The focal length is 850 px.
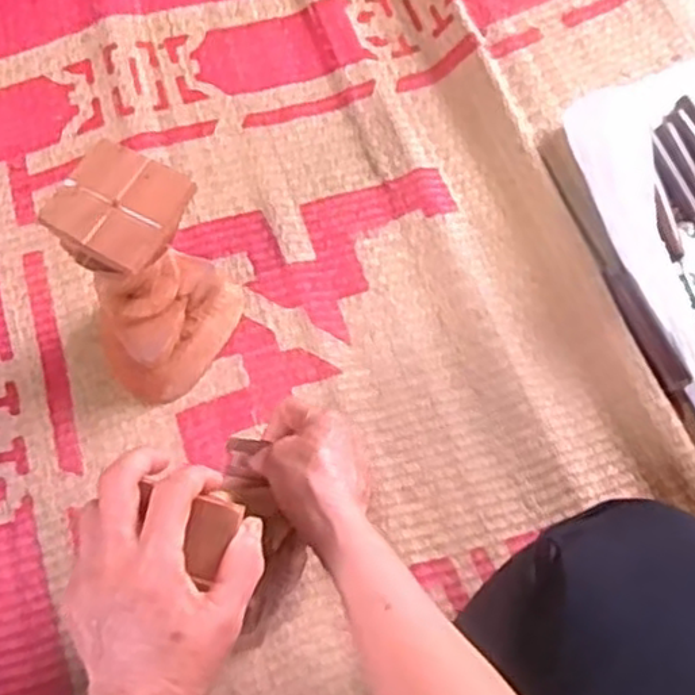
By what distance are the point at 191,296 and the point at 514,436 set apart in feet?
0.91

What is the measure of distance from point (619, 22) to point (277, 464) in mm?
591

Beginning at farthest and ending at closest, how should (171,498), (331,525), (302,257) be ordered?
(302,257) > (331,525) > (171,498)

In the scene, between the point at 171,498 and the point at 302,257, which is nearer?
the point at 171,498

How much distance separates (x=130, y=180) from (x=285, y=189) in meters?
0.22

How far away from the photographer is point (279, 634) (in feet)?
2.02

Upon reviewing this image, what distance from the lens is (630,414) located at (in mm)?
683

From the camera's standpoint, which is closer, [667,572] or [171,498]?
[171,498]

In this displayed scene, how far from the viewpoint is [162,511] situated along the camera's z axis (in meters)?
0.44

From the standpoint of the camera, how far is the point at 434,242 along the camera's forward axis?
742 mm

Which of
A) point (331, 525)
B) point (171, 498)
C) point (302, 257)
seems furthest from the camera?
point (302, 257)

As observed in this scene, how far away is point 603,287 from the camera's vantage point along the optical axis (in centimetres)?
71.3

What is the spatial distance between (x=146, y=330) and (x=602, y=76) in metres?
0.50

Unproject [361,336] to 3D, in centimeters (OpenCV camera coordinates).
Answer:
(1.1, -1.1, 71.4)

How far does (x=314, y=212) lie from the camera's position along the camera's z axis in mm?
753

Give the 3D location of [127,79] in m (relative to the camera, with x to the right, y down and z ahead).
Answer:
(-0.208, -0.255, 0.791)

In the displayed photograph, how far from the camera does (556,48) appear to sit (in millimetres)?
829

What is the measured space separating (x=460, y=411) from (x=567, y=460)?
0.09 m

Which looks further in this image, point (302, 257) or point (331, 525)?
point (302, 257)

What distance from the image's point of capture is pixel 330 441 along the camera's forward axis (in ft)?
1.82

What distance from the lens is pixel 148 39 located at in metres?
0.80

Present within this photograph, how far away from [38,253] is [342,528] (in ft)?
1.27

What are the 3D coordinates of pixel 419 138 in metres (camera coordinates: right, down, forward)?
(0.066, -0.195, 0.781)
